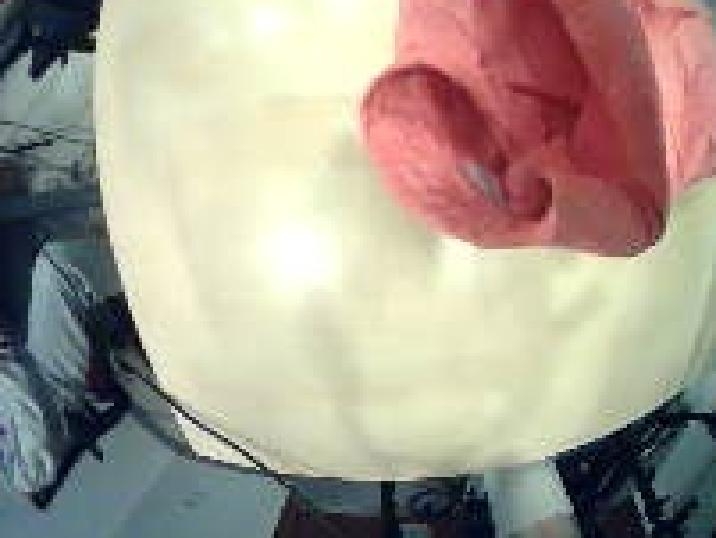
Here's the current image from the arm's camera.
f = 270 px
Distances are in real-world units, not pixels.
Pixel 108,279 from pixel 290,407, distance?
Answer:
0.766 m
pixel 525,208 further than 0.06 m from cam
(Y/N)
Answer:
Y
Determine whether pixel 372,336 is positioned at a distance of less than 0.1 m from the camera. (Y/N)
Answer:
N
